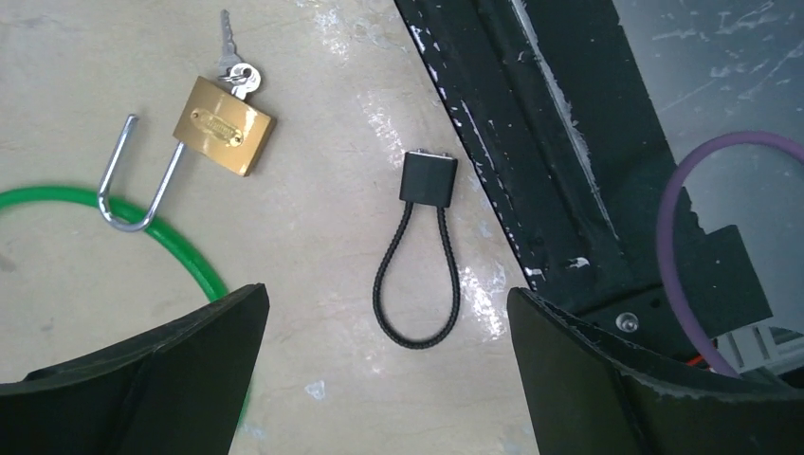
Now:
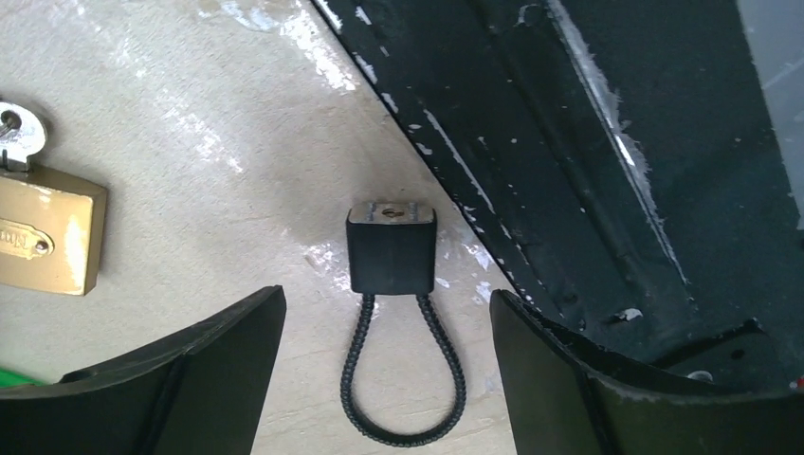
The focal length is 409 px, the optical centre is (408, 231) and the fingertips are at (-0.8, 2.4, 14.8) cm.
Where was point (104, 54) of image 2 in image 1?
[301, 48]
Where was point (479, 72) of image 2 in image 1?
[494, 83]
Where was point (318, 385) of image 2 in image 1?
[359, 282]
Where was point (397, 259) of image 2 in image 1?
[430, 181]
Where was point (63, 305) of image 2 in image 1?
[230, 181]
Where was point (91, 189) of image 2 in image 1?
[270, 116]
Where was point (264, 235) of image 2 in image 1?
[353, 163]
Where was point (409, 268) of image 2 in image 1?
[436, 187]
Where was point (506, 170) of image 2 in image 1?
[504, 142]
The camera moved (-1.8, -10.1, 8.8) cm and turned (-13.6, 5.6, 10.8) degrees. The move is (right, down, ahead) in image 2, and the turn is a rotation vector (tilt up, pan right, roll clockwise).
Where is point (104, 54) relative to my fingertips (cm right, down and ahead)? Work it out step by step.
Same point in image 1: (301, 48)
Lens distortion: small
With the camera's turn undone = (301, 48) rotated by (13.6, -5.6, -10.8) degrees = (188, -61)
Shift in y = -61 - 54 = -115 px
Pixels from centre = -61 - 231 = -292 px
Depth = (focal length * move down - pixels from centre * move ahead) / shift = (409 * (-10.1) - (-292) * 8.8) / (-115) = (-4130.9 - (-2569.6)) / (-115) = -1561.3 / (-115) = 13.6 cm
Right of the camera ~ -10.3 cm
Down from the camera ~ -6.0 cm
Offset = (right, down, depth) - fingertips = (-10.3, -6.0, 13.6) - (-0.8, 2.4, 14.8) = (-9.5, -8.4, -1.2) cm
Between the fingers? no
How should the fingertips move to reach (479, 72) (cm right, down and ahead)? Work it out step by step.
Same point in image 1: (494, 83)
Lens distortion: small
With the camera's turn undone = (494, 83) rotated by (13.6, -5.6, -10.8) degrees = (419, -48)
Shift in y = -48 - 72 = -120 px
Pixels from centre = -48 - 231 = -279 px
Depth = (focal length * move down - pixels from centre * move ahead) / shift = (409 * (-10.1) - (-279) * 8.8) / (-120) = (-4130.9 - (-2455.2)) / (-120) = -1675.7 / (-120) = 14.0 cm
Right of the camera = (x - centre x) * depth / focal length = (479 - 408) * 14.0 / 409 = 2.4 cm
Down from the camera = (y - centre y) * depth / focal length = (72 - 231) * 14.0 / 409 = -5.4 cm
Offset = (right, down, depth) - fingertips = (2.4, -5.4, 14.0) - (-0.8, 2.4, 14.8) = (3.2, -7.8, -0.8) cm
Between the fingers? no
